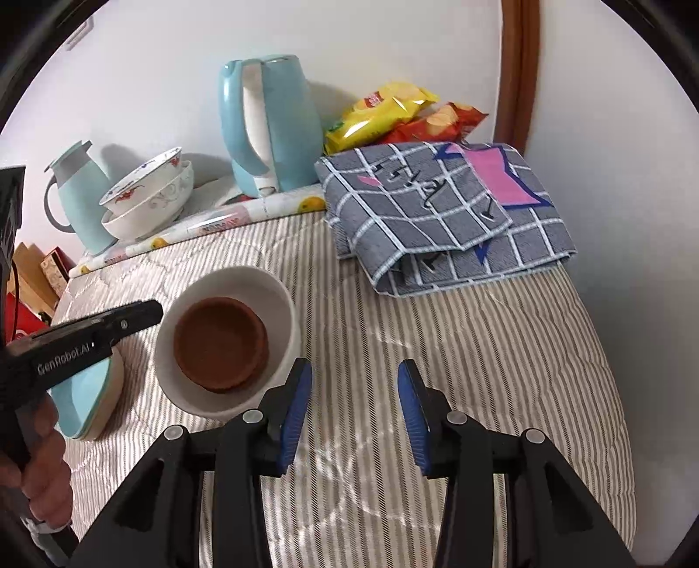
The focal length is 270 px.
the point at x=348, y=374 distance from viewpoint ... 8 inches
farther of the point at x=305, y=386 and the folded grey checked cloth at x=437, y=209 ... the folded grey checked cloth at x=437, y=209
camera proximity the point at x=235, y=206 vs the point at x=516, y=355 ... the point at x=516, y=355
